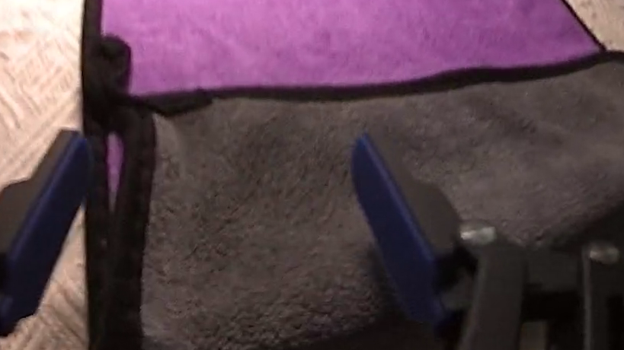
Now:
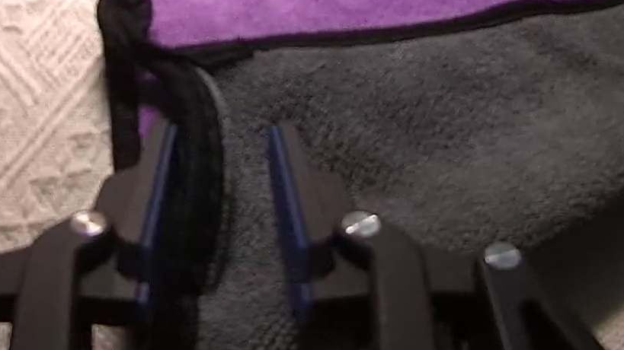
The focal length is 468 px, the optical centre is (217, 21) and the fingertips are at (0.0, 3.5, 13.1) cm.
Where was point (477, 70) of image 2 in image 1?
[416, 131]
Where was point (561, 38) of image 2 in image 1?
[502, 106]
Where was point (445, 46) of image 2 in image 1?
[390, 107]
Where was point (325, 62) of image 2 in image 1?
[277, 114]
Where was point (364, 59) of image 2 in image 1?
[313, 115]
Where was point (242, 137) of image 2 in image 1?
[191, 178]
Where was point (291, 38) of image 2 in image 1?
[249, 90]
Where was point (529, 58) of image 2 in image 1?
[468, 123]
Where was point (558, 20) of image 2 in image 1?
[502, 88]
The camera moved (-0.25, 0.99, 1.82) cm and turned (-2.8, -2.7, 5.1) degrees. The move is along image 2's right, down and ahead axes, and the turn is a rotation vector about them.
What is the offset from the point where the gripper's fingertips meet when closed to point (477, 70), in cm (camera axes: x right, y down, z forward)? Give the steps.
In image 1: (416, 131)
Lens distortion: too large to triangulate
Depth by eye ≈ 13.9 cm
Right of the camera ≈ 8.7 cm
Down from the camera ≈ 1.6 cm
Offset = (right, down, depth) − fingertips = (8.7, 1.6, 13.9) − (0.0, 3.5, 13.1) = (8.7, -1.9, 0.8) cm
Between the fingers? no
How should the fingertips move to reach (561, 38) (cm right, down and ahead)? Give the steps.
In image 1: (502, 106)
Lens distortion: too large to triangulate
Depth by eye ≈ 14.9 cm
Right of the camera ≈ 13.7 cm
Down from the camera ≈ 0.7 cm
Offset = (right, down, depth) − fingertips = (13.7, 0.7, 14.9) − (0.0, 3.5, 13.1) = (13.7, -2.8, 1.8) cm
Between the fingers? no
